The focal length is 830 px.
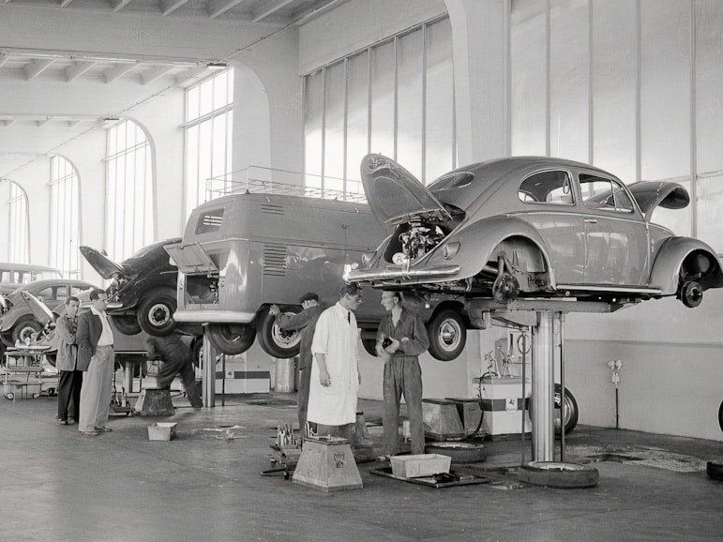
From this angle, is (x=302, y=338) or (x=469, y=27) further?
(x=469, y=27)

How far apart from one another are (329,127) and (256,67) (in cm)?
242

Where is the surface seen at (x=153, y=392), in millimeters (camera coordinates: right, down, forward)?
(-3564, 2079, 14092)

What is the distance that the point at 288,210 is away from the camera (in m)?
11.9

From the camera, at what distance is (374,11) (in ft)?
62.9

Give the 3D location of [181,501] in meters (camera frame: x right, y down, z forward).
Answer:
(-1.55, 1.99, 7.11)

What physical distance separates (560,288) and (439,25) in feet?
35.1

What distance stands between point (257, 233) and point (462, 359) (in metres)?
6.86

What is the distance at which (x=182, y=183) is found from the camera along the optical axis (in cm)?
2757

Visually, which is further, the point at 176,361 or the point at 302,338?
the point at 176,361

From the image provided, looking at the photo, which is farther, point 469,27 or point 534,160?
point 469,27

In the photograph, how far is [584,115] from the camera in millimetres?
14417

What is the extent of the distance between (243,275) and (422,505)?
509 cm

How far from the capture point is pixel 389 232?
9.48 meters

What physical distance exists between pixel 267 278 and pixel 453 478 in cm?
441

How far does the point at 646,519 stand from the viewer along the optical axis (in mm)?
6683

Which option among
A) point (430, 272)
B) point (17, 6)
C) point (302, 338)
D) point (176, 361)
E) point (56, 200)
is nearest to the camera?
point (430, 272)

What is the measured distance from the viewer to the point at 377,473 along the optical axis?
851 cm

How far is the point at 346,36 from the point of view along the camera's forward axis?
1998 cm

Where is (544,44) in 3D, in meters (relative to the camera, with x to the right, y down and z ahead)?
(3.28, -4.07, 15.11)

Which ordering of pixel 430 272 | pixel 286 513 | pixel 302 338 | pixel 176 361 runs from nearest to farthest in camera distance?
pixel 286 513, pixel 430 272, pixel 302 338, pixel 176 361

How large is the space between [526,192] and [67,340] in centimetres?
756

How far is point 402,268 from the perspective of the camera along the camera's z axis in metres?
8.68
